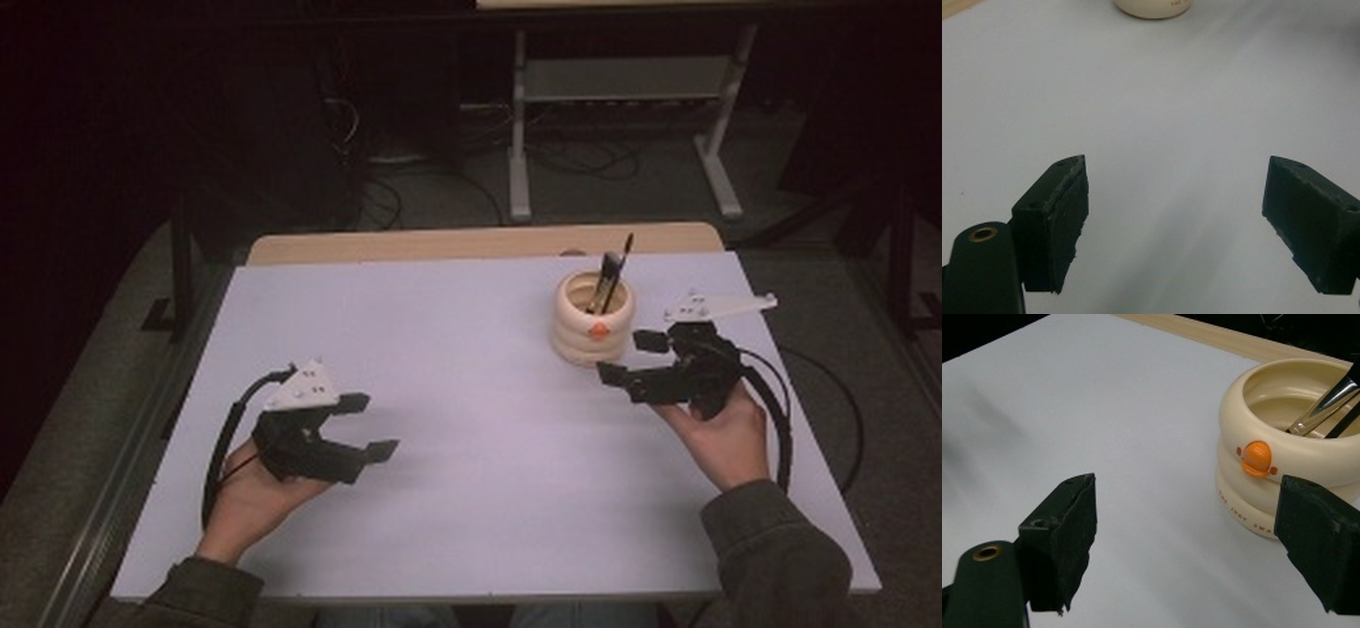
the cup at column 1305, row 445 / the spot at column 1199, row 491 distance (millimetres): 117
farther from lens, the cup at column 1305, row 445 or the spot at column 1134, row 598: spot at column 1134, row 598
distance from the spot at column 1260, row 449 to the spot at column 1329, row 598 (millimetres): 91
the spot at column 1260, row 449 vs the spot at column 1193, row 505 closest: spot at column 1260, row 449
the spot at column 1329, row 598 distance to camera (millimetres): 72
